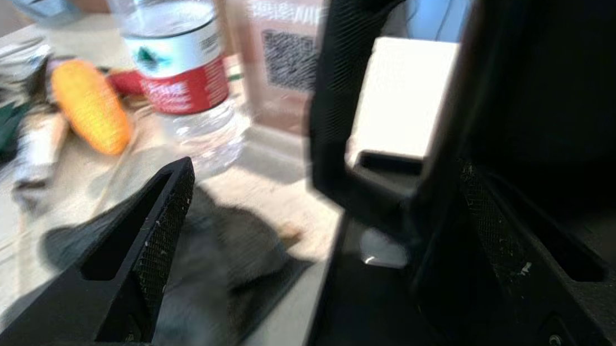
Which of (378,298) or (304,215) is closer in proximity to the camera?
(378,298)

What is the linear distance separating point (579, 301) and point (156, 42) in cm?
23.8

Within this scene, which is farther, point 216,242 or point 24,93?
point 24,93

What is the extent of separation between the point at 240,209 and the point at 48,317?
17.2 cm

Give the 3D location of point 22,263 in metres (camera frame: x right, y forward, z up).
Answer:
(-0.198, 0.242, -0.062)

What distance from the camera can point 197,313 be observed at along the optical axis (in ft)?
0.58

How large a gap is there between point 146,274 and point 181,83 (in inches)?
7.30

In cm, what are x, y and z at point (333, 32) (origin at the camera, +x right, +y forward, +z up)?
(0.8, 12.4, 4.7)

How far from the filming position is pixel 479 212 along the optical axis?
11.4 cm

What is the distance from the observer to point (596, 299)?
0.07 metres

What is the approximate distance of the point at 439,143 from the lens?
0.14 meters

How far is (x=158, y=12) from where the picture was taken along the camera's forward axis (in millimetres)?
218

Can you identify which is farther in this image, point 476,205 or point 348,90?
point 348,90

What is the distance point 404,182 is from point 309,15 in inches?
5.36

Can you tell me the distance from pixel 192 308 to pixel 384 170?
0.17 metres

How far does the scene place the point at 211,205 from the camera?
0.726ft

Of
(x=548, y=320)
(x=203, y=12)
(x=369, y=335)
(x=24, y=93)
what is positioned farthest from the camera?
(x=24, y=93)

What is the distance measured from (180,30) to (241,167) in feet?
0.38

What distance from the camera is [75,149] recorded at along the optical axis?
0.33 metres

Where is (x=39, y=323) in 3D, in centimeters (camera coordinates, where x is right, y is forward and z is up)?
(-5.0, 6.4, -2.8)

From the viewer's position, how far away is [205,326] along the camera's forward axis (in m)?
0.17

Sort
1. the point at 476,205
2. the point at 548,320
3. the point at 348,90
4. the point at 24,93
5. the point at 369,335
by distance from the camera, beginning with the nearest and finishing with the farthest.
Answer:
the point at 548,320, the point at 476,205, the point at 348,90, the point at 369,335, the point at 24,93

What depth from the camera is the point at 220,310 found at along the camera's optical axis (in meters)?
0.18
